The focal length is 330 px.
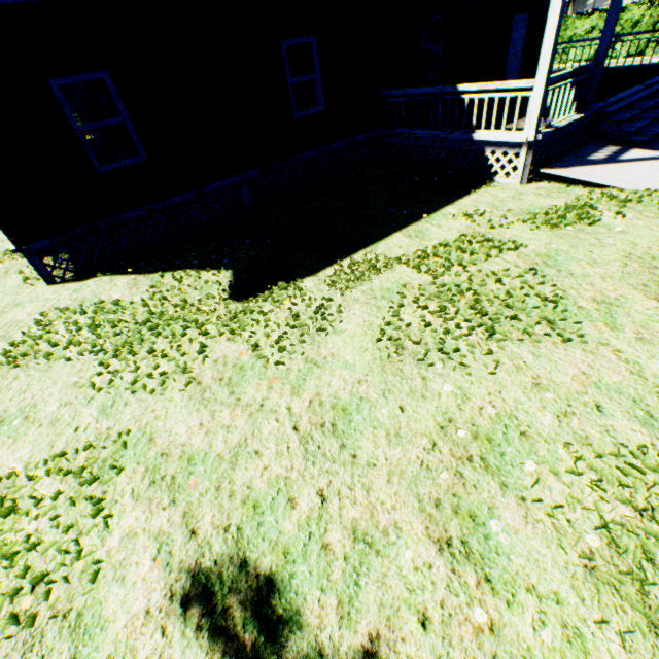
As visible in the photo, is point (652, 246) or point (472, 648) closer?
point (472, 648)

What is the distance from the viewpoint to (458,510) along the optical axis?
2650 mm

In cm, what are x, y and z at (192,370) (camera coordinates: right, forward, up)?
(-177, 425, -52)

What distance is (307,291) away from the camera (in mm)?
5590

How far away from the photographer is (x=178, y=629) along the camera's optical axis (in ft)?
7.64

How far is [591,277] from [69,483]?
262 inches

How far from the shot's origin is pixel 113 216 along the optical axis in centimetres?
746

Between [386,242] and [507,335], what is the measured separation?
3.54 meters

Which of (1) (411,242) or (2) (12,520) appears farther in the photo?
(1) (411,242)

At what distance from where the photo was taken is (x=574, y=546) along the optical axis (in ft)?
7.79

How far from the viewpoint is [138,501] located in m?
3.05

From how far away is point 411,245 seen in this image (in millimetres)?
6516

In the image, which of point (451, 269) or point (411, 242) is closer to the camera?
point (451, 269)

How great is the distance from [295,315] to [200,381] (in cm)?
155

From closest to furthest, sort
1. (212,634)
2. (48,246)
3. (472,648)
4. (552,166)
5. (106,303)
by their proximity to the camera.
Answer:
(472,648)
(212,634)
(106,303)
(48,246)
(552,166)

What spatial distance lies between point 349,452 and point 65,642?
2.46 metres

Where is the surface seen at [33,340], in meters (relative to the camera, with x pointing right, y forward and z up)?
(-4.85, 5.40, -0.18)

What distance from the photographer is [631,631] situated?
2.02 meters

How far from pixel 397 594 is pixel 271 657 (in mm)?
925

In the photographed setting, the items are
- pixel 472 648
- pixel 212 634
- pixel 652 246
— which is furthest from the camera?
pixel 652 246

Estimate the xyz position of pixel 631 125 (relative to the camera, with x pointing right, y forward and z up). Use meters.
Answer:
(7.75, 8.45, 5.24)

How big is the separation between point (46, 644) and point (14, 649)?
229 millimetres

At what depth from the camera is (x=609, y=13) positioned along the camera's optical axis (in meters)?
7.20
